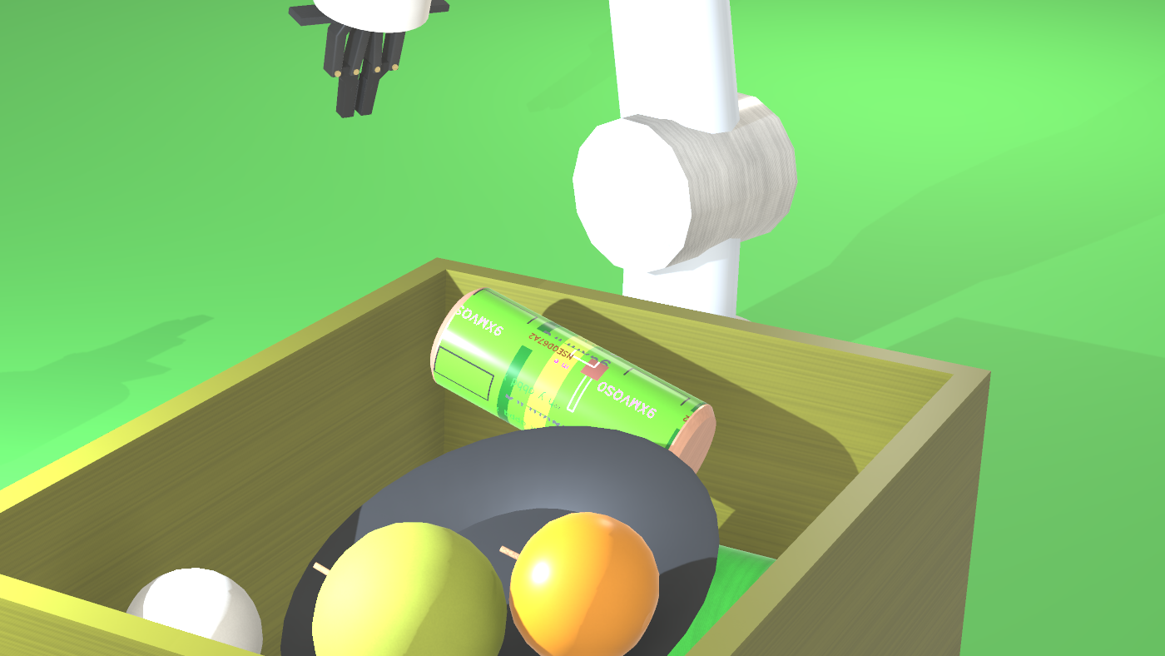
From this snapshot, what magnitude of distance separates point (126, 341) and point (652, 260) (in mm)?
382

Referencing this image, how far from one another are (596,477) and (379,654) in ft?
0.53

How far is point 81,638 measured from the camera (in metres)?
0.73

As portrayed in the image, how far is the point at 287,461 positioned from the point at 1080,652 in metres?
0.42

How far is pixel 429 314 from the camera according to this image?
1077mm

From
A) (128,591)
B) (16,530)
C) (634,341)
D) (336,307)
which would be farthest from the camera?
(336,307)

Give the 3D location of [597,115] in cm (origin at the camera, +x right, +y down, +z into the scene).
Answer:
(1.5, -20.6, 203.0)

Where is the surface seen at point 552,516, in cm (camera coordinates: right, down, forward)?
(-1.3, 8.3, 92.1)

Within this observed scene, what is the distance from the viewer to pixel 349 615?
800mm

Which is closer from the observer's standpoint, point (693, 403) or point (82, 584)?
point (82, 584)

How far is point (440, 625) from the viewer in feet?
2.61

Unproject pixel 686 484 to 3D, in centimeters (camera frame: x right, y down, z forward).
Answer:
(4.4, 6.7, 89.4)

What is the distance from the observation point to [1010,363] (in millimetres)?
1451

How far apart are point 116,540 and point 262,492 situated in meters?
0.11

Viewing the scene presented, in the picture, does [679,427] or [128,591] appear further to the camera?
[679,427]

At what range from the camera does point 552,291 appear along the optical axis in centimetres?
105.7

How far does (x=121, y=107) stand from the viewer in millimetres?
1998

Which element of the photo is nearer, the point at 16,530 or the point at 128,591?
the point at 16,530

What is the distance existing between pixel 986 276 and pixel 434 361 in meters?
0.73

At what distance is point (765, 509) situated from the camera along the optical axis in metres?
1.04

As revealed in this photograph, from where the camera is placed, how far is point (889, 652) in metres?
0.91

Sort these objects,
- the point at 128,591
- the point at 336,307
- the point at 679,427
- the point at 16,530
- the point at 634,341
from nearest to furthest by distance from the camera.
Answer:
1. the point at 16,530
2. the point at 128,591
3. the point at 679,427
4. the point at 634,341
5. the point at 336,307

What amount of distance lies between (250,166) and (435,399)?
78.4 centimetres
